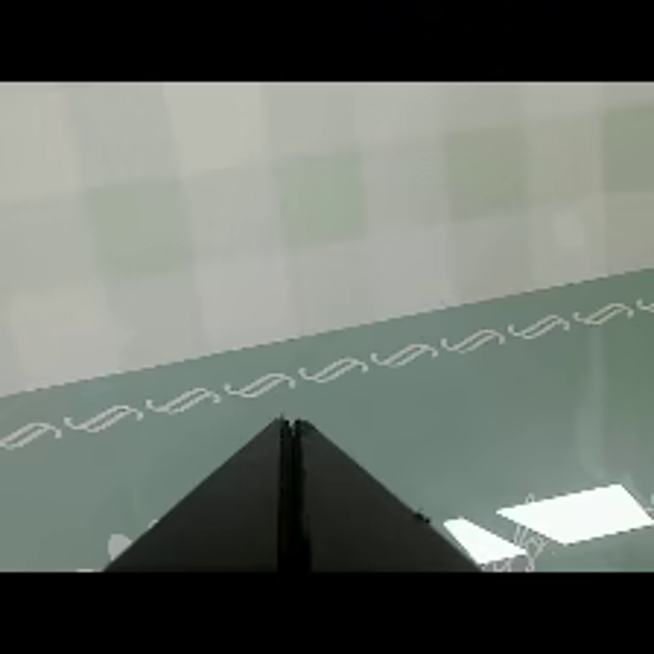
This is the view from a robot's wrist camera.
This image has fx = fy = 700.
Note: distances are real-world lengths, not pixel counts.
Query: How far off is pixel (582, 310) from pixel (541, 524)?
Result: 114 mm
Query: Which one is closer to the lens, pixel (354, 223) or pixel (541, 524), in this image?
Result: Pixel (354, 223)
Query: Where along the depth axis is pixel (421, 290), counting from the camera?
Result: 325 mm
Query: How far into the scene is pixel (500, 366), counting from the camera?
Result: 343 mm
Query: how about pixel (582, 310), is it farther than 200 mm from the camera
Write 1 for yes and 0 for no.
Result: 1
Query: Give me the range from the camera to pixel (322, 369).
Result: 323 mm
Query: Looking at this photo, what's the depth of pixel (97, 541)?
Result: 316 mm
